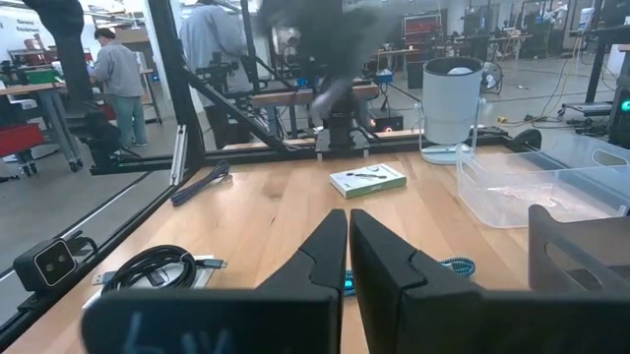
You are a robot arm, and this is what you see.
Query: How far does the point at x=146, y=182 lie from the point of view of this shot? (Unit: metres)
Result: about 0.822 m
Query: The point at x=144, y=327 is it farther from camera than the point at x=587, y=108?
Result: nope
Query: 0.4 m — is the point at x=327, y=163 closer than that to the camera?
Result: nope
Query: What's the distance from my viewpoint to the point at x=414, y=186? (Unit: metres)
Result: about 0.573 m
Query: How much further from the lens than the point at x=132, y=227 is the point at x=515, y=24? (Unit: metres)
Result: about 3.213 m
Query: Estimate, in the real 3D scene, the distance from the point at x=414, y=186 to the point at x=327, y=163. (Unit: metres)
Result: about 0.225 m
Query: Between the point at x=132, y=227 and the point at x=144, y=327, what's the distance? (Unit: metres)
Result: about 0.567 m
